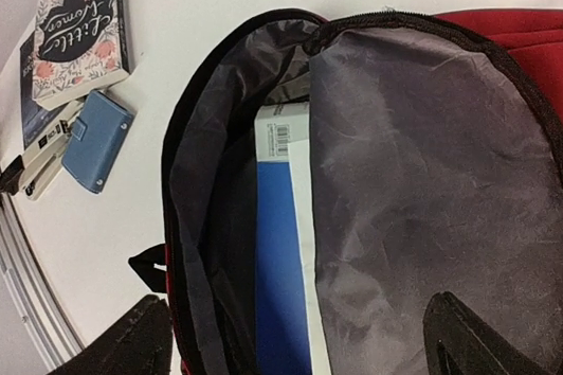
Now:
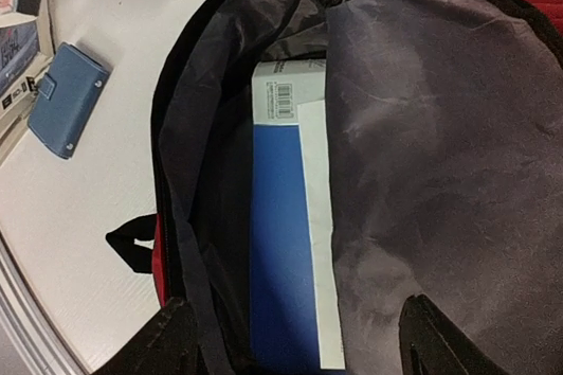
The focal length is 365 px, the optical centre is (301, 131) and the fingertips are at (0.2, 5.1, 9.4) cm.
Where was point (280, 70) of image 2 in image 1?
[279, 113]
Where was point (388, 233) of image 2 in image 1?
[360, 255]
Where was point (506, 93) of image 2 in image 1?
[466, 124]
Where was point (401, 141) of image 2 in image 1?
[368, 173]
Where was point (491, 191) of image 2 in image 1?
[453, 214]
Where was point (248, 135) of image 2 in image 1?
[253, 171]
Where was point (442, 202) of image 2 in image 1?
[407, 227]
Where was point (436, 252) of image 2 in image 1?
[403, 272]
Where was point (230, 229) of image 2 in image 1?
[237, 255]
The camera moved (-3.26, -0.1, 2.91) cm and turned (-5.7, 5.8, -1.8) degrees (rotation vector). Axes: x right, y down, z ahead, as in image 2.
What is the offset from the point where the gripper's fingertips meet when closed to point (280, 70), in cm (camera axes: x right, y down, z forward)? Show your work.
In image 1: (279, 113)
Lens distortion: small
Without the rotation = (279, 113) rotated by (5.7, -5.8, 1.8) degrees = (242, 75)
Parallax in x = 242 − 280 = -38 px
Pixels from centre = 242 − 301 = -59 px
Depth = (focal length × move right − pixels from centre × move ahead) / parallax = (365 × (-3.26) − (-59) × 2.91) / (-38) = (-1189.9 − (-171.69)) / (-38) = -1018.21 / (-38) = 26.8 cm
Right of the camera = (x − centre x) × depth / focal length = (280 − 301) × 26.8 / 365 = -1.5 cm
Down from the camera = (y − centre y) × depth / focal length = (70 − 131) × 26.8 / 365 = -4.5 cm
Offset = (right, down, depth) − fingertips = (-1.5, -4.5, 26.8) − (0.2, 5.1, 9.4) = (-1.7, -9.6, 17.4) cm
Between the fingers? no
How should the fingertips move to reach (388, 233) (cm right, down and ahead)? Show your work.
In image 1: (360, 255)
Lens distortion: small
Without the rotation = (360, 255) rotated by (5.7, -5.8, 1.8) degrees = (318, 216)
Parallax in x = 318 − 388 = -70 px
Pixels from centre = 318 − 301 = 17 px
Depth = (focal length × move right − pixels from centre × move ahead) / parallax = (365 × (-3.26) − 17 × 2.91) / (-70) = (-1189.9 − 49.47) / (-70) = -1239.37 / (-70) = 17.7 cm
Right of the camera ≈ 4.4 cm
Down from the camera ≈ 5.2 cm
Offset = (right, down, depth) − fingertips = (4.4, 5.2, 17.7) − (0.2, 5.1, 9.4) = (4.2, 0.1, 8.3) cm
Between the fingers? no
